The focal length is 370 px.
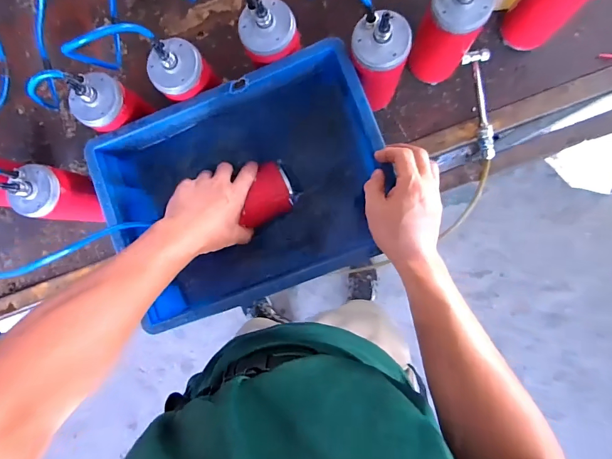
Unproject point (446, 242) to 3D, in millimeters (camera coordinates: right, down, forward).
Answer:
(534, 47, 1411)

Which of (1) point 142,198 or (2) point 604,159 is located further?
(2) point 604,159

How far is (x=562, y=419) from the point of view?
1327 mm

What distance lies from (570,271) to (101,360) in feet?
4.762

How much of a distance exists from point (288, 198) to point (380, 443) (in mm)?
347

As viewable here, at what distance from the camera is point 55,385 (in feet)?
1.039

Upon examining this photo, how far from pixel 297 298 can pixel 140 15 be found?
1.033 meters

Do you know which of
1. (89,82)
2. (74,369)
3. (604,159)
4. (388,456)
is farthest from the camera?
(604,159)

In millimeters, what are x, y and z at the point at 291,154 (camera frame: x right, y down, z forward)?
(-23, -121, 584)

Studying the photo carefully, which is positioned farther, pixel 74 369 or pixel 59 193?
pixel 59 193

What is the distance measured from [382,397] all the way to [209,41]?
2.081 ft

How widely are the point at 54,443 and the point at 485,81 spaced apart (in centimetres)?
179.8

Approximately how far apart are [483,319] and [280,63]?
3.951 feet

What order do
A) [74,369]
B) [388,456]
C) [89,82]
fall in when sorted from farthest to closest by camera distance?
[89,82] > [74,369] > [388,456]

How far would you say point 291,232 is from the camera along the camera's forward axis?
24.05 inches

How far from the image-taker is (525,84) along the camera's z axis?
0.610m

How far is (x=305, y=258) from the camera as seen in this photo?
61.6cm

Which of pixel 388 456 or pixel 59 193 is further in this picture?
pixel 59 193

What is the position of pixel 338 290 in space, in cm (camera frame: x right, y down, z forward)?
(12.3, 23.3, 141.8)

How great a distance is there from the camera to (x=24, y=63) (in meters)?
0.685

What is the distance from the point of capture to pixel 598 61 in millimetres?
602

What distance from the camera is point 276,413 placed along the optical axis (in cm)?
33.3

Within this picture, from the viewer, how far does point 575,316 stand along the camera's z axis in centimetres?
129.8
